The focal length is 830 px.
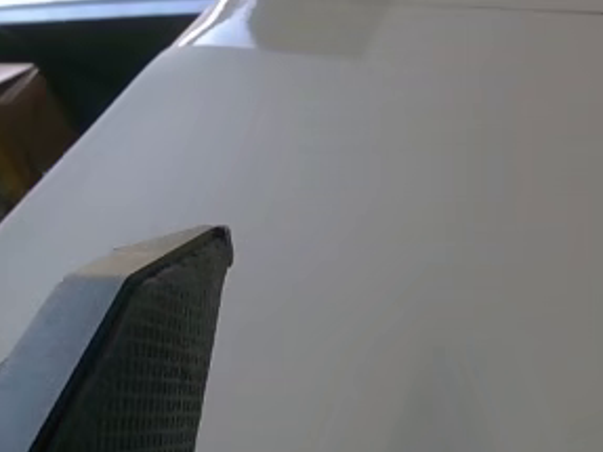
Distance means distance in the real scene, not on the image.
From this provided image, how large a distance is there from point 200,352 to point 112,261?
0.051ft

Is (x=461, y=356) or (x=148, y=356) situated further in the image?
(x=461, y=356)

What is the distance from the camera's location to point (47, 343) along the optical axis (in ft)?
0.239

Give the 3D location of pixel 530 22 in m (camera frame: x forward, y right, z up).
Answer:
(0.255, 0.072, 0.065)

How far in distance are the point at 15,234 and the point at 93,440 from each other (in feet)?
0.614

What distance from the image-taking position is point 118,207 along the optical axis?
0.799 feet

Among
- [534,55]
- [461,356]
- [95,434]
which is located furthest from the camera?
[534,55]

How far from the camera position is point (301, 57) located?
278 millimetres

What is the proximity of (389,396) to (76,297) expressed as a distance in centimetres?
9.8

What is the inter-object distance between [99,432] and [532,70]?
196 millimetres

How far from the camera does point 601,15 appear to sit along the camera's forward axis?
9.69 inches

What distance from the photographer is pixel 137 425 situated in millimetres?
77

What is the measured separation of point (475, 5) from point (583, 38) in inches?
1.77

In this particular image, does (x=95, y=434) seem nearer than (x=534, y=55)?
Yes

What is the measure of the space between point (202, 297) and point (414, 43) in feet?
0.613

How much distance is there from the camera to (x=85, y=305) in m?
0.077

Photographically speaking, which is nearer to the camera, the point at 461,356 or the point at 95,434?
the point at 95,434

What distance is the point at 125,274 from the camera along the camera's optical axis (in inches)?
3.22

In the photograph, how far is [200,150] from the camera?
0.253 m

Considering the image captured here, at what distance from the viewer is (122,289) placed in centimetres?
7.9

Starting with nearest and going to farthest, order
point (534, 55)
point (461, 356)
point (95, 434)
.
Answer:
point (95, 434), point (461, 356), point (534, 55)

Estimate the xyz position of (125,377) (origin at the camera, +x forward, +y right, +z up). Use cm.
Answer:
(7.5, -1.5, -1.3)

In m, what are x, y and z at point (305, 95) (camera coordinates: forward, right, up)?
(0.260, 0.002, 0.041)
